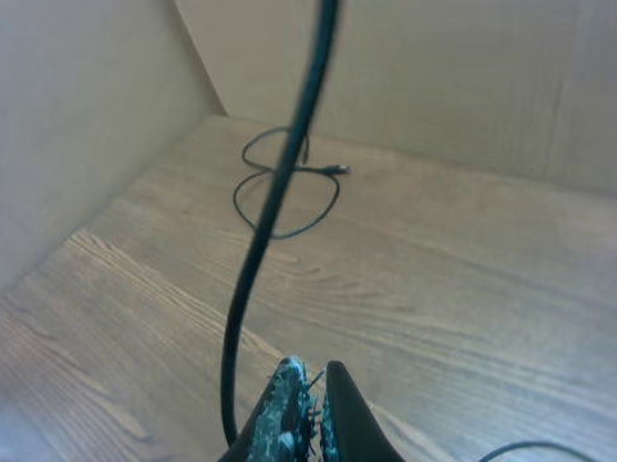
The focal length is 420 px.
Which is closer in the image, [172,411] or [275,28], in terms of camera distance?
[172,411]

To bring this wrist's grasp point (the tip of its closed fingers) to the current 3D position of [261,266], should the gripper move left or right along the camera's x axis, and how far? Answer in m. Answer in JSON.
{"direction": "left", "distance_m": 0.070}

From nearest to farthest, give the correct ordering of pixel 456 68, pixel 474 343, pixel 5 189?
pixel 474 343 → pixel 456 68 → pixel 5 189

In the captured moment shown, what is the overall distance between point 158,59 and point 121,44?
0.08 meters

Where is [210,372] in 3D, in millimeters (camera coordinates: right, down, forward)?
(-121, 176, 520)

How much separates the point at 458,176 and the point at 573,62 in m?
0.21

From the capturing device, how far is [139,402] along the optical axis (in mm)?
521

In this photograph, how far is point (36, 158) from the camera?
0.73m

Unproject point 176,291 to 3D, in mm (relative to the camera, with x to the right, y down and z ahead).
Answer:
(-196, 91, 627)

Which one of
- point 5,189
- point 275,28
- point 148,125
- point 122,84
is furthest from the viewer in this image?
point 148,125

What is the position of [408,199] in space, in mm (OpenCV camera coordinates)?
(147, -46, 611)

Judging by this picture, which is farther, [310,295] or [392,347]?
[310,295]

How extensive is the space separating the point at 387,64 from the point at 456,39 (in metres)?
0.11

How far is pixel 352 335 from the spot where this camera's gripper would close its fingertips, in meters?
0.41

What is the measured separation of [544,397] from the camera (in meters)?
0.39

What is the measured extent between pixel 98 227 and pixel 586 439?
80.2 centimetres

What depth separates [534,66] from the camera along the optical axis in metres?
0.46

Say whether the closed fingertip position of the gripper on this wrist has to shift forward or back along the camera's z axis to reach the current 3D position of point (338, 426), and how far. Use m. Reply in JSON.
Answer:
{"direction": "back", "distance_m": 0.030}

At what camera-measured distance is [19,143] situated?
70.8 centimetres

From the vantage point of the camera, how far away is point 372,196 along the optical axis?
0.64 metres

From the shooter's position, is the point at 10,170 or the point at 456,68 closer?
the point at 456,68

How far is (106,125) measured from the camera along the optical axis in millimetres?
806

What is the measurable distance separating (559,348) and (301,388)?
434 mm

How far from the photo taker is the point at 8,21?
0.65 meters

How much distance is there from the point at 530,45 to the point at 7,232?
33.29 inches

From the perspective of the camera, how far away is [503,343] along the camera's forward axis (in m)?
0.43

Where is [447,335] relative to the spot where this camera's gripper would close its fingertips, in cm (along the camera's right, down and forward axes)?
(15.3, 8.2, 36.4)
